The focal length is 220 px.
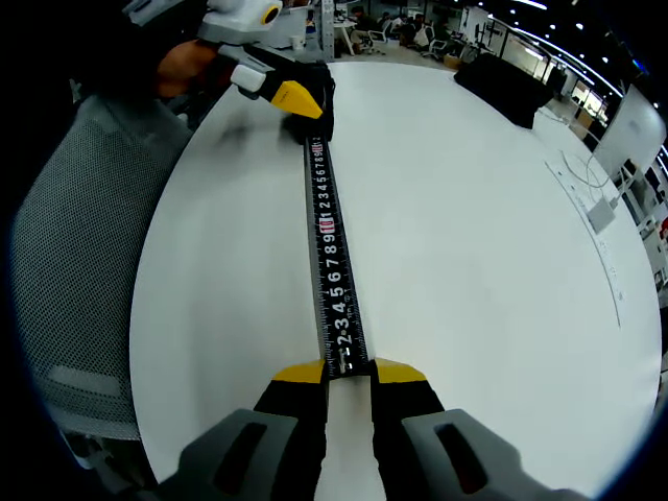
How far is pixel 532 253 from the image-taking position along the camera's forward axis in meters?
0.156

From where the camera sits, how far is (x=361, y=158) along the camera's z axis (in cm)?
20.7

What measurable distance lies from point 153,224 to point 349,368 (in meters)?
0.248

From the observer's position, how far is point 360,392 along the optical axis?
11.6 cm

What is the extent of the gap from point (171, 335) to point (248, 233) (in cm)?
10.9

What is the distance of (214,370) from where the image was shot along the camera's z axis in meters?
0.120

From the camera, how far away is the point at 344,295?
13.1 cm

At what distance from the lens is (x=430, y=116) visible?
0.844 ft

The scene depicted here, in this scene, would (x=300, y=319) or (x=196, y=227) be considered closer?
(x=300, y=319)

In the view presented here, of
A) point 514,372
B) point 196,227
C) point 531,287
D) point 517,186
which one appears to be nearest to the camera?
point 514,372

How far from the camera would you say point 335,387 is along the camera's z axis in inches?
4.61

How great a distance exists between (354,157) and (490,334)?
200mm

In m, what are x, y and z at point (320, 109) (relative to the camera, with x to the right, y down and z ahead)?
(-0.021, -0.144, 0.182)

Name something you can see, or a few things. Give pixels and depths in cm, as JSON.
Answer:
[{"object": "blade", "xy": [329, 251], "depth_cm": 14.3}]

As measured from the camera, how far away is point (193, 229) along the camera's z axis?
174 mm

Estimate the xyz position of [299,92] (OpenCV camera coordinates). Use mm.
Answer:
(-40, -149, 158)

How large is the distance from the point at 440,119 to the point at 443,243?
22.1 cm

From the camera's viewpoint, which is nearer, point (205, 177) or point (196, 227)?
point (196, 227)
